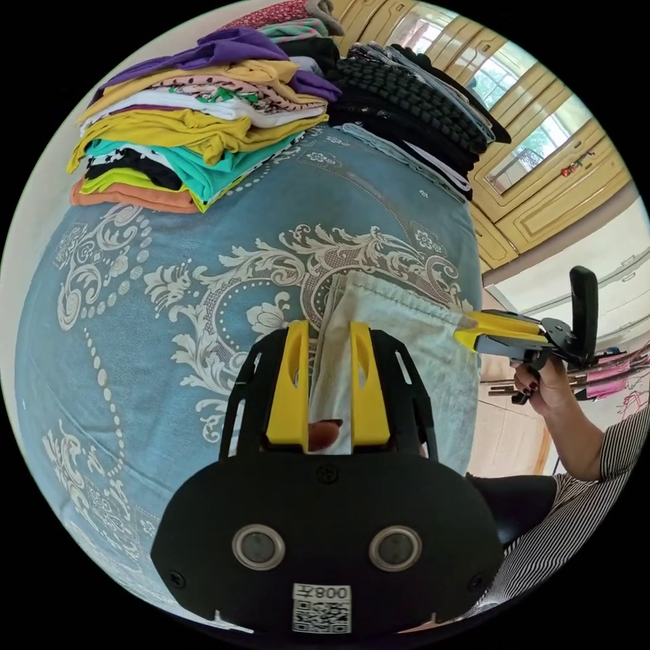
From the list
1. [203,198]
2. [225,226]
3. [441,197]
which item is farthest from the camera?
[441,197]

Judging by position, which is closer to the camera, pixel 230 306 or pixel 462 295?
pixel 230 306

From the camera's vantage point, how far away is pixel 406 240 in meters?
0.324

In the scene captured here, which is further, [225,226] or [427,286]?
[427,286]

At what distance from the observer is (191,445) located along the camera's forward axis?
0.171 meters

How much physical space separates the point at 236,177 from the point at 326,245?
0.166m

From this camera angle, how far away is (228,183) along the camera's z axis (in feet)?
0.586

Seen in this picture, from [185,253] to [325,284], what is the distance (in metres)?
0.213

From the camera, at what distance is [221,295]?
219mm

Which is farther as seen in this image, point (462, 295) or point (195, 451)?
point (462, 295)

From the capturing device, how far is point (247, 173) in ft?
0.796

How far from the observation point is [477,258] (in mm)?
382

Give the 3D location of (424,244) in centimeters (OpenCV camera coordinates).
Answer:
(19.6, -18.1, 33.7)

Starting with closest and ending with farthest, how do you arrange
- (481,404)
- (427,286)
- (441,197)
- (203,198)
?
(203,198) < (427,286) < (441,197) < (481,404)

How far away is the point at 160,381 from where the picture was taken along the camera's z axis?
6.95 inches

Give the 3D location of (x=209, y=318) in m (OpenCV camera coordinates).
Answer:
(-0.147, -0.017, 0.209)

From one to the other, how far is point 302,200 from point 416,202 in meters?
0.286

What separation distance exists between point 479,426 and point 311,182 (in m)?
1.832

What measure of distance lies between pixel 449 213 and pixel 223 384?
63.9 centimetres

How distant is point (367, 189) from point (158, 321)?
1.466 feet

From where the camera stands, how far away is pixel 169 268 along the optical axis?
205mm

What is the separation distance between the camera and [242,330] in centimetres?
21.8

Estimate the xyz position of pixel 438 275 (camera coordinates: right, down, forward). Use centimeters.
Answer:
(21.4, -11.1, 32.5)
